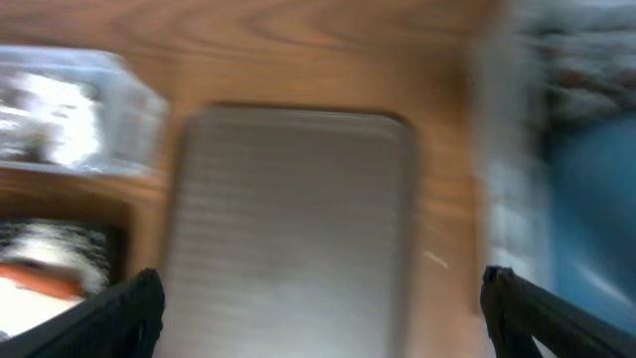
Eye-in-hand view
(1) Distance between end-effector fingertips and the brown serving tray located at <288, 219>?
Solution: Distance is 11.4 in.
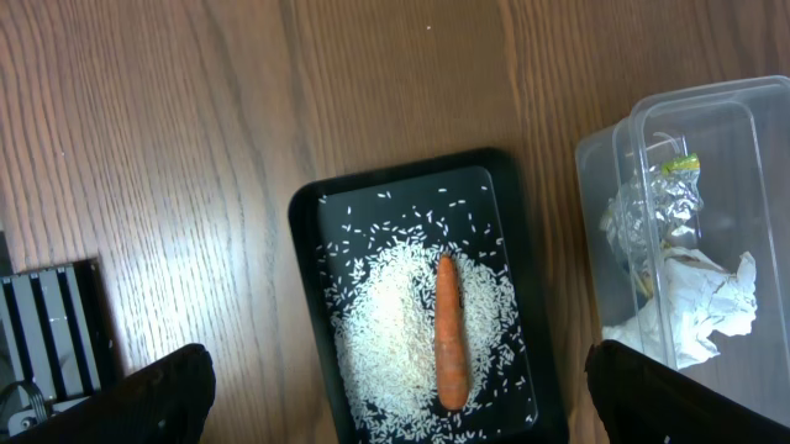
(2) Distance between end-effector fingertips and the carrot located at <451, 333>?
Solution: Distance is 10.4 in.
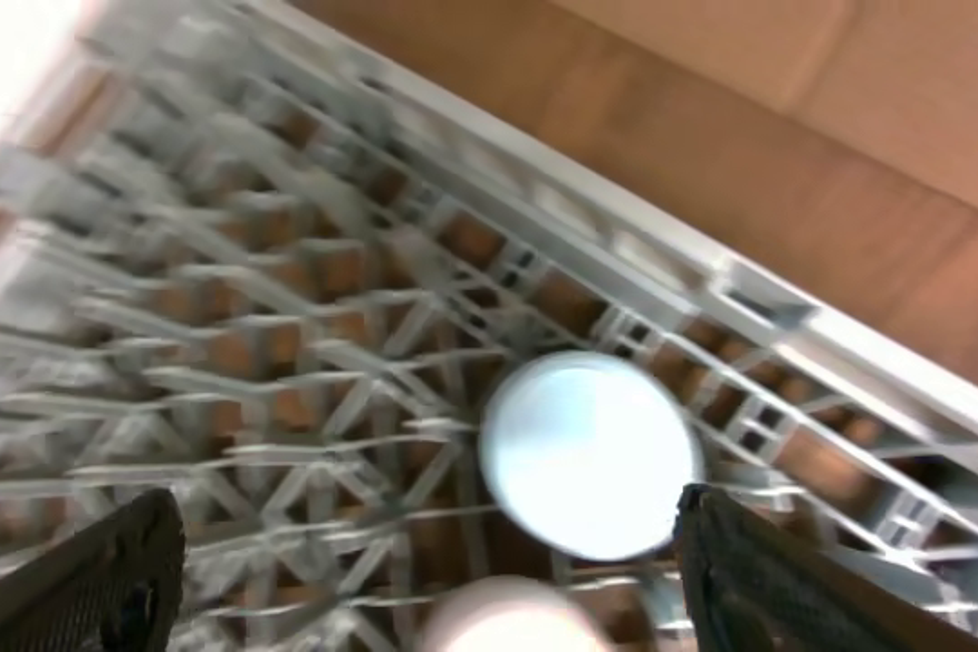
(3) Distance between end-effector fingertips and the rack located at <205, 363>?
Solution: Distance is 10.6 in.
